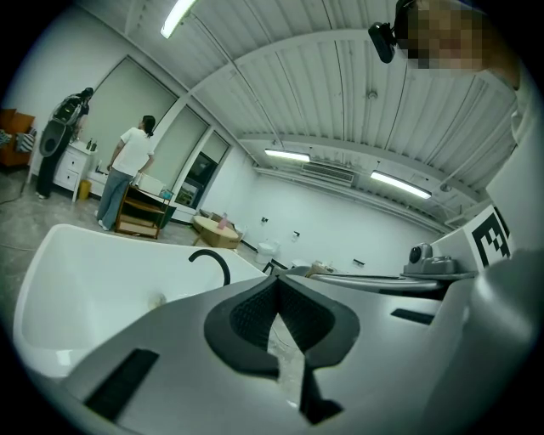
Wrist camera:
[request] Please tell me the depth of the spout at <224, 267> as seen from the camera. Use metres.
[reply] 0.44 m, roughly.
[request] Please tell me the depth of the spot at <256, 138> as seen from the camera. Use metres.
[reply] 2.72 m, roughly.
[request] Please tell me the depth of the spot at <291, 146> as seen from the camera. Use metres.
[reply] 2.68 m, roughly.
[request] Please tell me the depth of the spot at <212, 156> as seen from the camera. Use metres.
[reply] 3.00 m, roughly.
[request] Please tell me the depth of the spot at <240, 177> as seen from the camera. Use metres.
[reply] 3.80 m, roughly.
